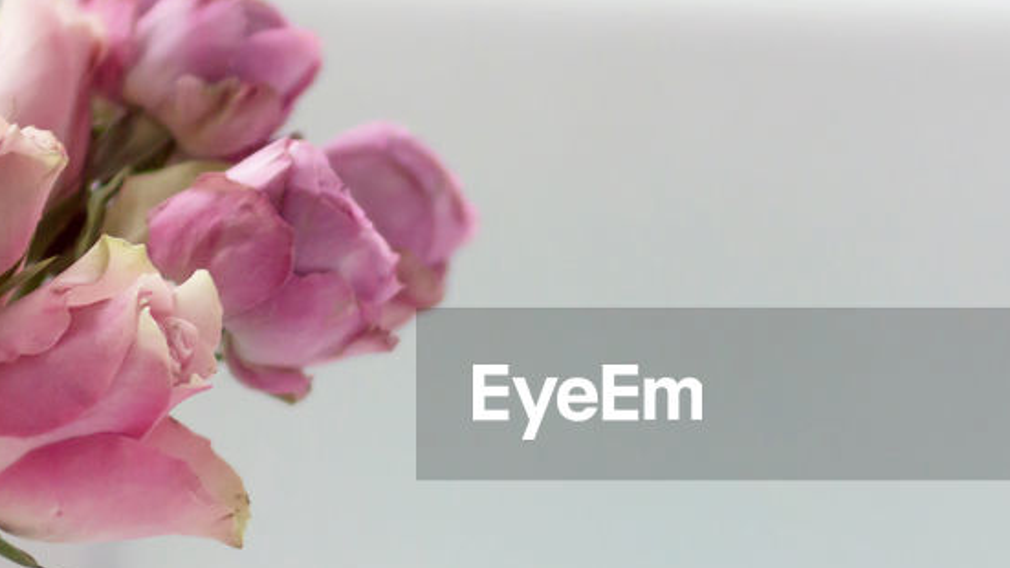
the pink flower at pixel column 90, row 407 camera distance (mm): 641
